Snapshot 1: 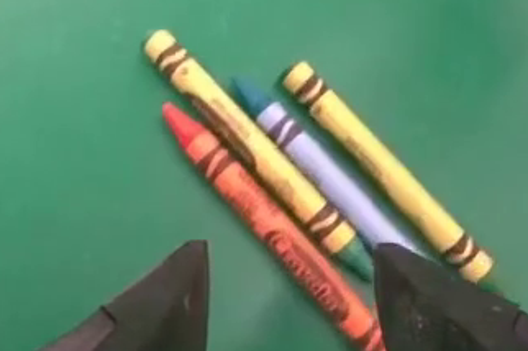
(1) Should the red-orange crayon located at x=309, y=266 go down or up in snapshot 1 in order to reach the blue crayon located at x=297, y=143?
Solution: up
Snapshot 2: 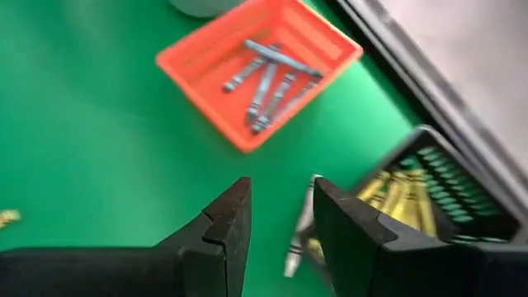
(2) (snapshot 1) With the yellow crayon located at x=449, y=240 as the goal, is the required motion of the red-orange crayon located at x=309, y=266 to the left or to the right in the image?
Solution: right
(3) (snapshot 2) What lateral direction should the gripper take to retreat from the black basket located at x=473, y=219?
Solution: left
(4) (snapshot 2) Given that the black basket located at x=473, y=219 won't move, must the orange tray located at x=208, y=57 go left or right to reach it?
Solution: right
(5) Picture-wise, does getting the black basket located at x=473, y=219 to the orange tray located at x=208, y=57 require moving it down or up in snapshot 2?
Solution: up
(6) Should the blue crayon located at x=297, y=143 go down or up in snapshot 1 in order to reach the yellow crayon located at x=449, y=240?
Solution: down
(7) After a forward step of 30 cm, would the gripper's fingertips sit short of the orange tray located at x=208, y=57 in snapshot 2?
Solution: no
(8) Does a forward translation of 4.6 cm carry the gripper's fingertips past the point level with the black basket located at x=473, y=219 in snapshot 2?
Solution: no
